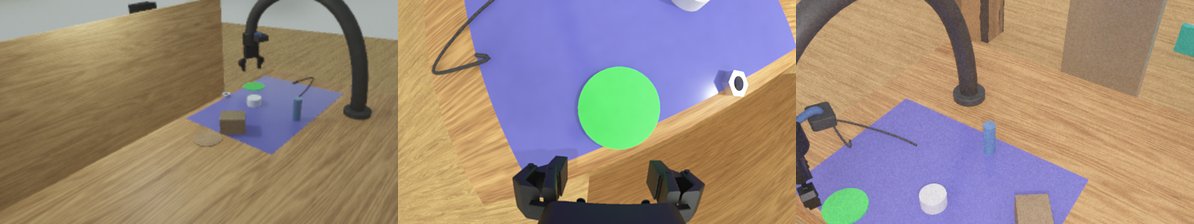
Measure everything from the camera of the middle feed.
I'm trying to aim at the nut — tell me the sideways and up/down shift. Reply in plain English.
I'd say 183mm to the right and 82mm up.

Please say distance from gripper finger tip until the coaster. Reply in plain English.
roughly 79mm

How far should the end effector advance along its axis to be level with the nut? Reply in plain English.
It's 66mm.

